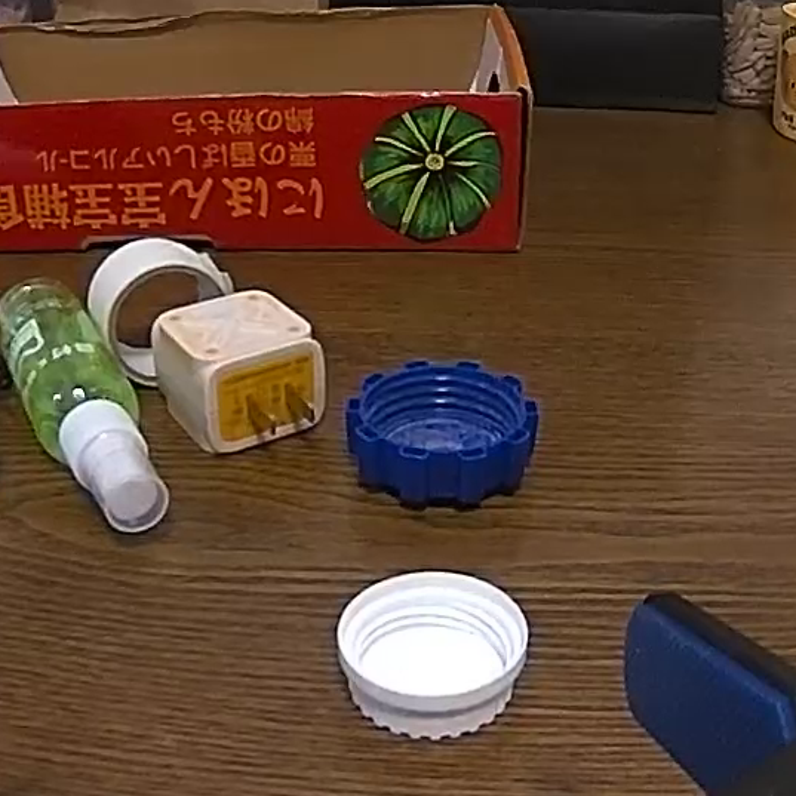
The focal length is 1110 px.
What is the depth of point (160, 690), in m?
0.24
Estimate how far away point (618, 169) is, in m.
0.56
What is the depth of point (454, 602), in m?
0.24
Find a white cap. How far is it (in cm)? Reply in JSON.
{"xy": [429, 655], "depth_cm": 22.8}
